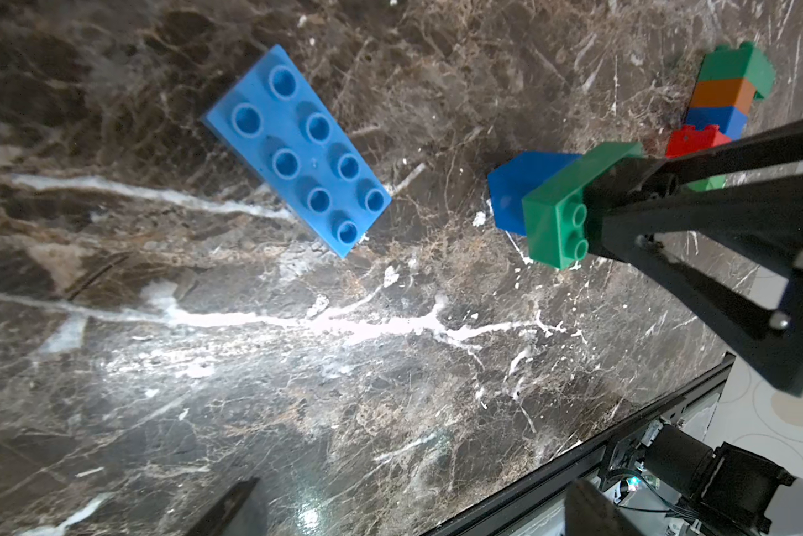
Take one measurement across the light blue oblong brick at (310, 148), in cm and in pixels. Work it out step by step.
Actual span ≈ 3.0 cm
Edge pixels: (272, 187), (337, 123)
Span in pixels = √((337 - 272)² + (187 - 123)²) = 91 px
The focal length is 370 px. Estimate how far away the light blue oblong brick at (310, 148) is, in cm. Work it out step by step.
Distance = focal length × actual span / span in pixels = 370 × 3.0 / 91 = 12.2 cm
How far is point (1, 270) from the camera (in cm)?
11.0
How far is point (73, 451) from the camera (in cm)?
13.4
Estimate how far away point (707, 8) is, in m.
0.279
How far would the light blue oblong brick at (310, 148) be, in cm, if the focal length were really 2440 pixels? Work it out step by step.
Distance = focal length × actual span / span in pixels = 2440 × 3.0 / 91 = 80.4 cm
